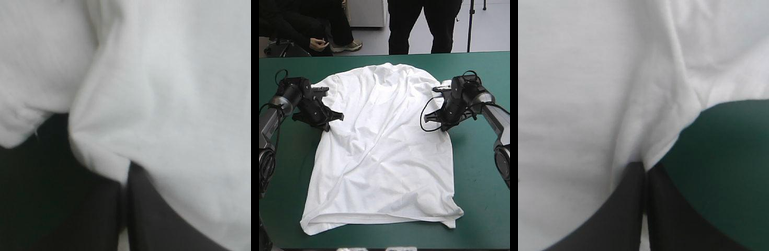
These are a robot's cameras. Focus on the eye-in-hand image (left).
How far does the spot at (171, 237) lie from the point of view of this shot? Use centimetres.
6.5
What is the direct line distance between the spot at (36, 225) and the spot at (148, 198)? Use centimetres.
9.3
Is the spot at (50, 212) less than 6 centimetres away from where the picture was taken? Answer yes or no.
No.
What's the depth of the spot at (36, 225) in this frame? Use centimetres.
15.0
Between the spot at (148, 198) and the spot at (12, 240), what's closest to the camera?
spot at (148, 198)
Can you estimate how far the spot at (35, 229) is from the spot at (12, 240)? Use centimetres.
1.5
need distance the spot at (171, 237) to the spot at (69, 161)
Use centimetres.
8.7
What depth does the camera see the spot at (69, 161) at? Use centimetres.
14.1
